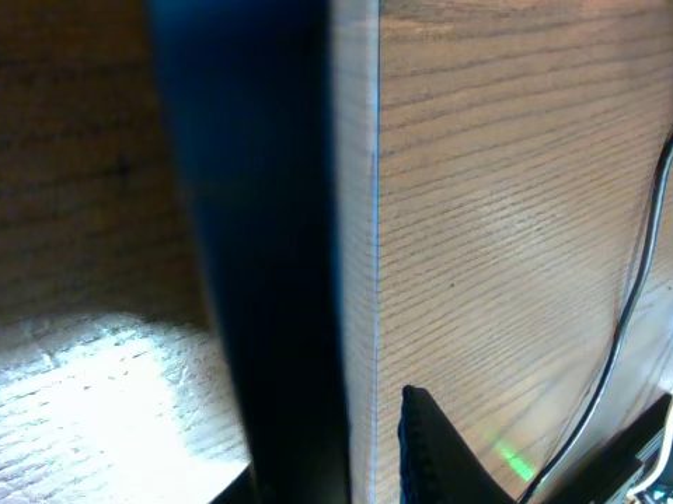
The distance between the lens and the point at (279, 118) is 88 millimetres.
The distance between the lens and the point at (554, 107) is 130 millimetres.
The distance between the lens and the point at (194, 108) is 78 millimetres.
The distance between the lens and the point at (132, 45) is 69 millimetres.
